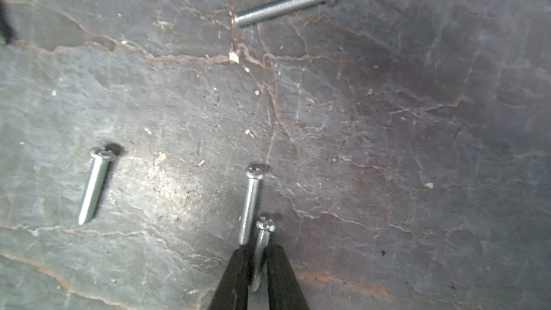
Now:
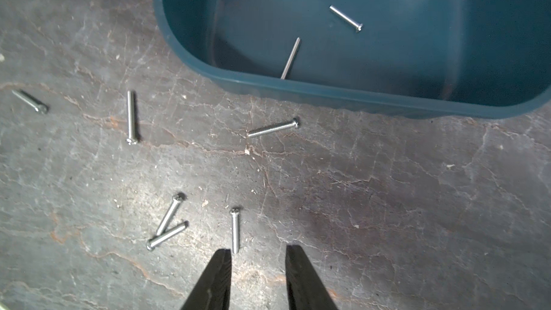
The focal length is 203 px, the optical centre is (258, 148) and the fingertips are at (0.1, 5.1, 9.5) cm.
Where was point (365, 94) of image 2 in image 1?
out of view
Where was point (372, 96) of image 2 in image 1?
out of view
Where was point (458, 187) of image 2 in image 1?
out of view
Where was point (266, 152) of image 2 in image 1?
[272, 57]
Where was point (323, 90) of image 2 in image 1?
out of view
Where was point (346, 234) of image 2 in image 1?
[410, 199]
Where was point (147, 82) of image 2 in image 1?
out of view
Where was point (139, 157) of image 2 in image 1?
[17, 74]
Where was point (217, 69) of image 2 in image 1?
out of view
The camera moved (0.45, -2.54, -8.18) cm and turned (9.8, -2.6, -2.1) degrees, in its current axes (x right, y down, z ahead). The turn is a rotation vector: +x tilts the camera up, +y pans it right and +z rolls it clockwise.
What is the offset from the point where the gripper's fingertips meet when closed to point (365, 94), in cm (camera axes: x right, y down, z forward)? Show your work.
In image 1: out of view, so can't triangulate
Depth ≈ 11.3 cm
Right of the camera ≈ 5.9 cm
Down from the camera ≈ -2.8 cm
Offset = (right, down, depth) − fingertips = (5.9, -2.8, 11.3) − (0.1, 5.1, 9.5) = (5.8, -7.9, 1.8) cm
Between the fingers? no
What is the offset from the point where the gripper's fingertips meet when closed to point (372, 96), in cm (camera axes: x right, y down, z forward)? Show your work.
In image 1: out of view, so can't triangulate
Depth ≈ 11.3 cm
Right of the camera ≈ 6.3 cm
Down from the camera ≈ -2.7 cm
Offset = (right, down, depth) − fingertips = (6.3, -2.7, 11.3) − (0.1, 5.1, 9.5) = (6.2, -7.8, 1.8) cm
Between the fingers? no
